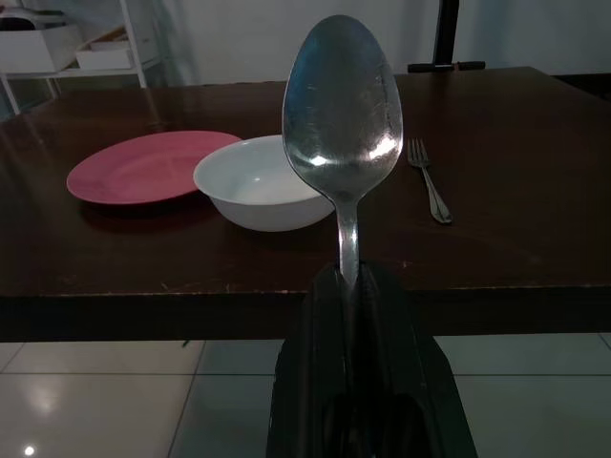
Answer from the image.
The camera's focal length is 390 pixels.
Comparing point (226,201) with the spoon at pixel (343,114), the nearer to the camera is the spoon at pixel (343,114).
Comparing point (387,428) with point (45,218), the nearer to the camera is point (387,428).
Comparing point (279,281) with point (329,115), the nearer to the camera is point (329,115).
Comparing point (502,215) with point (169,161), the nearer to the camera is point (502,215).
Going straight from point (502,215) to the spoon at pixel (343,114) covers twenty-nine centimetres.
